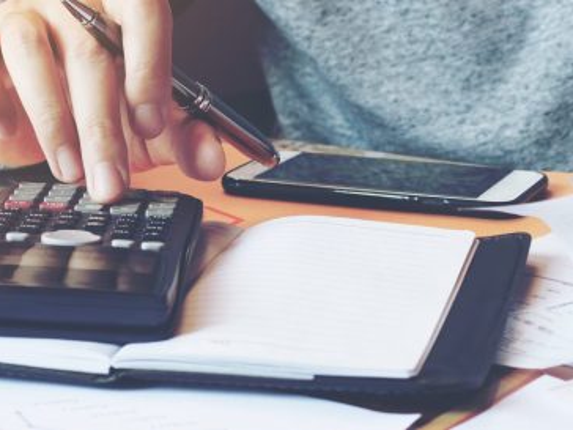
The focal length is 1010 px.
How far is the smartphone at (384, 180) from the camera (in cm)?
73.6
